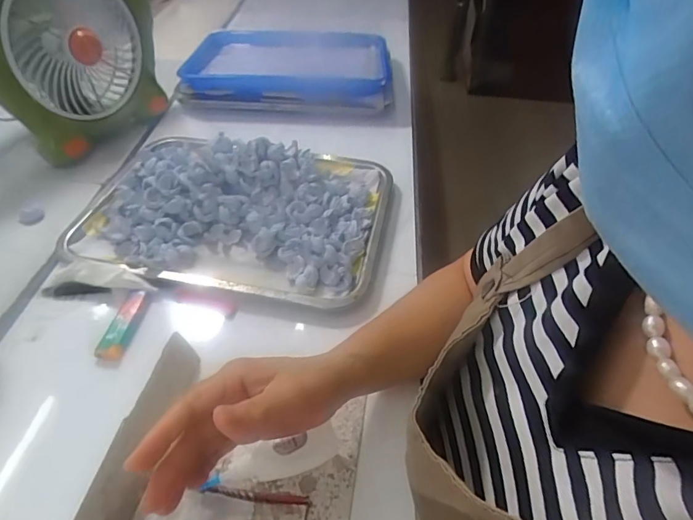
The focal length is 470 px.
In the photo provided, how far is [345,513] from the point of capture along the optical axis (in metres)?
0.347

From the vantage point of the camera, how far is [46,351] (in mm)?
454

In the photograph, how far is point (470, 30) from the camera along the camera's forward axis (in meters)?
2.524

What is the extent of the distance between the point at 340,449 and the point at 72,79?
63.1cm

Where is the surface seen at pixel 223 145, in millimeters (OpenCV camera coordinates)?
(-152, -142, 578)

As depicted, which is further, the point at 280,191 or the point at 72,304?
the point at 280,191

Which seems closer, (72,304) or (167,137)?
(72,304)

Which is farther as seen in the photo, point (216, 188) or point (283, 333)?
point (216, 188)

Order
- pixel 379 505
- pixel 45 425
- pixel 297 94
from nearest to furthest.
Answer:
pixel 379 505
pixel 45 425
pixel 297 94

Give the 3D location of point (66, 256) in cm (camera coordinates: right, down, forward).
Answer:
(-30.7, -0.4, 51.3)

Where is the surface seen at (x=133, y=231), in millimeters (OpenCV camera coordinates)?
(-240, -32, 529)

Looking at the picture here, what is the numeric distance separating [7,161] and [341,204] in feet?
1.410

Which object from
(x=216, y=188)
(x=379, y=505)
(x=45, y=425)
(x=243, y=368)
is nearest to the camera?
(x=243, y=368)

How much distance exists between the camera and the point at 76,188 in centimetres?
63.9

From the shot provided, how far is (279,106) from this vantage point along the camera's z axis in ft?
2.449

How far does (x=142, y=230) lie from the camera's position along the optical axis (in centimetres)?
52.6

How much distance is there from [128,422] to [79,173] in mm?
437

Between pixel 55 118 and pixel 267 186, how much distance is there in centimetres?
31.3

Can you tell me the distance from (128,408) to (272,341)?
15.5cm

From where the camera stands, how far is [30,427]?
421 millimetres

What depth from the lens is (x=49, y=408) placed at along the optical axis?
17.08 inches

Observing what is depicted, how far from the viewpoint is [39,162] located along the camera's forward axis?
60.8cm

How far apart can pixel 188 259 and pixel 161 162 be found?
14.2cm
